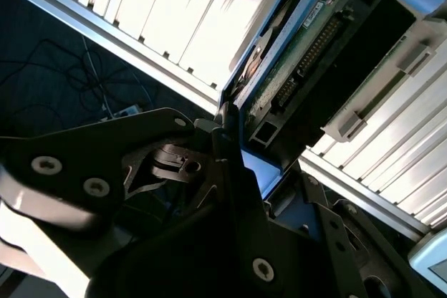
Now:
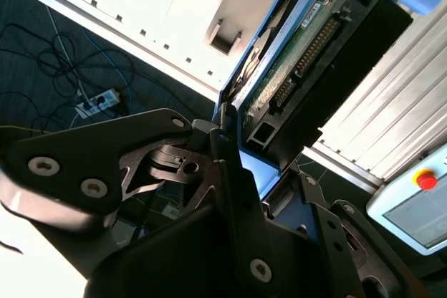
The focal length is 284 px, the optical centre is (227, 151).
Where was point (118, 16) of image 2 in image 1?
[141, 37]
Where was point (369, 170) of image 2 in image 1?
[413, 215]
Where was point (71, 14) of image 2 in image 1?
[92, 35]
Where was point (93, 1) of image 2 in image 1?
[115, 21]
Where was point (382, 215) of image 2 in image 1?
[428, 268]
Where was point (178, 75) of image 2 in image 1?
[201, 101]
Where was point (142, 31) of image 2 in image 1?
[166, 54]
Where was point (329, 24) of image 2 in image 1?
moved
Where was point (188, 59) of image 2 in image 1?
[213, 85]
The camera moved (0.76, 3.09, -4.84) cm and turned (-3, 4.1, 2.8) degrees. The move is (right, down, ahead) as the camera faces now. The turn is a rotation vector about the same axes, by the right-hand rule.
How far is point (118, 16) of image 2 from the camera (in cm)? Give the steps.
Same point in image 1: (141, 37)
Lens distortion: small
Without the rotation = (141, 37) rotated by (3, -4.1, -2.8) degrees = (110, 21)
Disparity in x = 110 - 118 = -8 px, too small to triangulate
Depth by eye ≈ 42.8 cm
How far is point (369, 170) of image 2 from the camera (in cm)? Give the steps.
Same point in image 1: (413, 215)
Lens distortion: small
Without the rotation = (413, 215) rotated by (3, -4.1, -2.8) degrees = (386, 189)
Disparity in y = 189 - 170 = 19 px
Pixels from centre = 189 - 151 = 38 px
Depth = (focal length · move down - pixels from centre · move ahead) / disparity = (284 · 3.09 - 38 · (-4.84)) / 19 = (877.56 - (-183.92)) / 19 = 1061.48 / 19 = 55.9 cm
